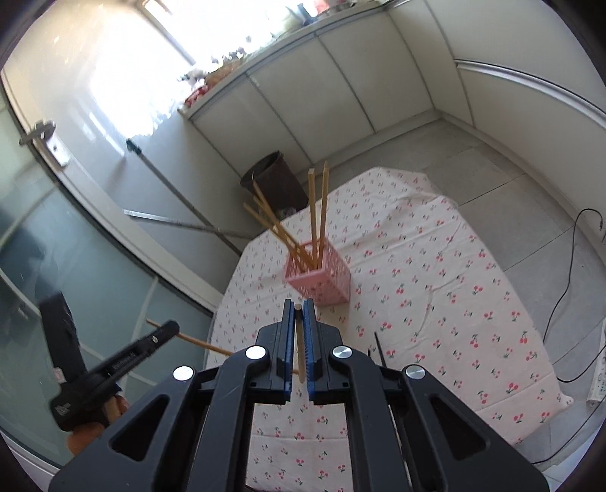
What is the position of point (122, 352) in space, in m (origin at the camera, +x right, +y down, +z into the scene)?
(-0.147, 0.086, 0.139)

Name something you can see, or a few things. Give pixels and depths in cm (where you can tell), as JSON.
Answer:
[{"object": "dark chopstick", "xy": [379, 346], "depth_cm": 30.5}, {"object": "cable", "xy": [570, 265]}, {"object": "holder", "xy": [318, 280], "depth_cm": 35.0}]

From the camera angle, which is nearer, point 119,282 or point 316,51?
point 119,282

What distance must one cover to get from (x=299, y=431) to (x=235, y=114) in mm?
1303

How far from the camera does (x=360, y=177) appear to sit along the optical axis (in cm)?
59.8

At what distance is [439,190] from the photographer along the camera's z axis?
2.474ft

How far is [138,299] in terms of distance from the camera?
445 mm

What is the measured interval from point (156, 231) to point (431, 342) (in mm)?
794

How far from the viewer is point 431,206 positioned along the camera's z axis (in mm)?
412

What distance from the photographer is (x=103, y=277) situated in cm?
37.7

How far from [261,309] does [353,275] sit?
0.221 m

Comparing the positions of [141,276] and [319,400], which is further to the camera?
[141,276]

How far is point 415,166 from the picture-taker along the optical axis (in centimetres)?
91.4

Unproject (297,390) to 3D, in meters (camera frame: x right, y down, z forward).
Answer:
(-0.002, 0.227, 0.330)

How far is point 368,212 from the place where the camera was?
49.4 cm

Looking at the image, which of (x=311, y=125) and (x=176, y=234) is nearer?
(x=176, y=234)

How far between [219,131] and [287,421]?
1304 millimetres

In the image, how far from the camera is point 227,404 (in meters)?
0.048
